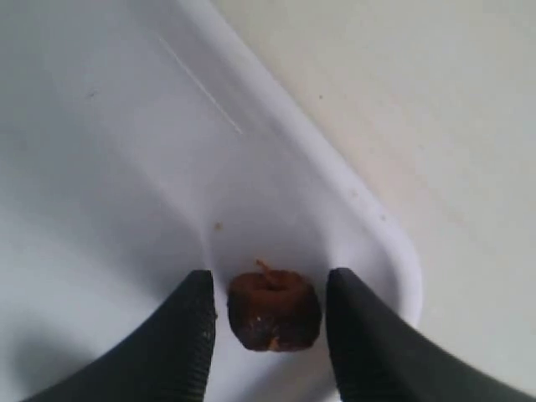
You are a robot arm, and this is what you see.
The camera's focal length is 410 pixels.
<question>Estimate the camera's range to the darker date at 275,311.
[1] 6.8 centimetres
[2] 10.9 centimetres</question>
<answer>2</answer>
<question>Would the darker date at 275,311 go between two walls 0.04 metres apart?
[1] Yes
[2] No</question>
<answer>1</answer>
